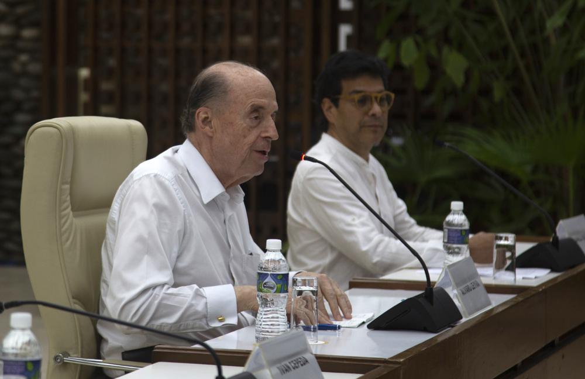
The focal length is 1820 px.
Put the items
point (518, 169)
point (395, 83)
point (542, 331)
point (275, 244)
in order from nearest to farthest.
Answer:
point (275, 244) < point (542, 331) < point (518, 169) < point (395, 83)

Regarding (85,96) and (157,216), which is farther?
(85,96)

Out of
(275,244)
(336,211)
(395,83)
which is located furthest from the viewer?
(395,83)

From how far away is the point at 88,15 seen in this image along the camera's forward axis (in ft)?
38.3

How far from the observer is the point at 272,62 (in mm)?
11328

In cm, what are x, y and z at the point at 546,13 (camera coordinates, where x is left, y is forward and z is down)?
(-135, 966, -93)

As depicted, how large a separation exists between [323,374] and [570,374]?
2.38 meters

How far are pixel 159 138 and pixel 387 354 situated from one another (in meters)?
8.23

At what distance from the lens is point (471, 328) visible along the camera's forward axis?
4129 mm

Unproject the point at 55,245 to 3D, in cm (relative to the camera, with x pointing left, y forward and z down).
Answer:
(58, 445, 14)

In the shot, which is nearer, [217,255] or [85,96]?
[217,255]

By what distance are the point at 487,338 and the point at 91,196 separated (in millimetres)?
1127

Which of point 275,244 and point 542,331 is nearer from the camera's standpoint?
point 275,244

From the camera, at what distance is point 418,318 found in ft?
13.2

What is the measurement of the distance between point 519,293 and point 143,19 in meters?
6.69

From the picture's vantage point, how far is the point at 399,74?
10898 millimetres

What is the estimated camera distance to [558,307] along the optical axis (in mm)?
5418

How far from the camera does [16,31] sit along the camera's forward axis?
49.1 feet

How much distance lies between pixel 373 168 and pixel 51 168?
113 inches

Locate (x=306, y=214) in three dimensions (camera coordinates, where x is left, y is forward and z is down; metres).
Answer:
(-0.05, 6.54, 0.09)

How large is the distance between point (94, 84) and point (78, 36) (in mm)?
640

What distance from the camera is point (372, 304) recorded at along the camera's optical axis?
15.6 ft

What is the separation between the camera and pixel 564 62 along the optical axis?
371 inches
